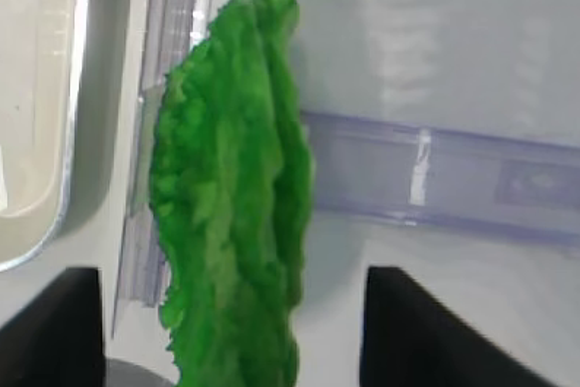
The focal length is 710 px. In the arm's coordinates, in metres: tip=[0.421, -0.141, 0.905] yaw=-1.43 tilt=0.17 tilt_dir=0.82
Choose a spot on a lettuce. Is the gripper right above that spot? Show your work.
Lettuce: pixel (234, 263)
Where the gripper would land: (249, 238)
Gap right in the picture ~ -0.004 m
Gap up in the picture ~ -0.007 m
Picture right, in the arm's axes = (cos(yaw), sin(yaw)) = (cos(-1.43), sin(-1.43)) = (0.140, -0.990)
Picture up, in the arm's axes = (-sin(yaw), cos(yaw)) = (0.990, 0.140)
Move = gap right * picture right + gap up * picture up = -0.004 * (0.140, -0.990) + (-0.007) * (0.990, 0.140) = (-0.007, 0.003) m
Target = tip + move = (0.421, -0.141) + (-0.007, 0.003) = (0.414, -0.138) m
Length of the move = sqrt((-0.007)**2 + 0.003**2) = 0.008 m
Lined up (within 0.02 m)? 0.008 < 0.02, so yes
